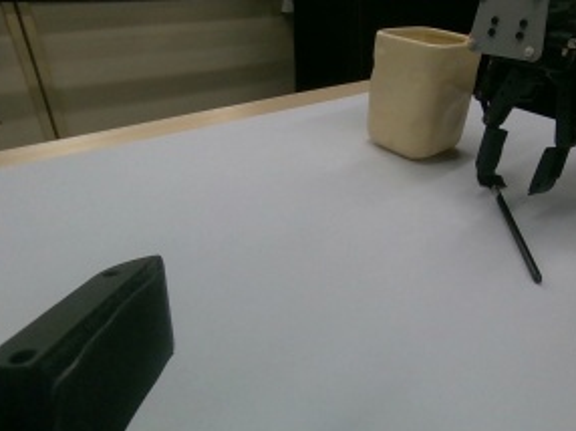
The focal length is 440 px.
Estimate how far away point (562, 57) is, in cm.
28.6
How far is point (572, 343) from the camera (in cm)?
24.7
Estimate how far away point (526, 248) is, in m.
0.316
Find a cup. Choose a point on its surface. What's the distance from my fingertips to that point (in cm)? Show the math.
Where the fingertips would meet: at (374, 267), depth ≈ 11.2 cm
Cup: at (421, 91), depth ≈ 39.5 cm
Ahead = object depth - fingertip depth = 39.5 - 11.2 = 28.3 cm
Right of the fingertips ≈ 7.0 cm
Down from the fingertips ≈ -14.3 cm
Total distance = √(ahead² + right² + down²) = √(28.3² + 7.0² + (-14.3)²) = 32.5 cm
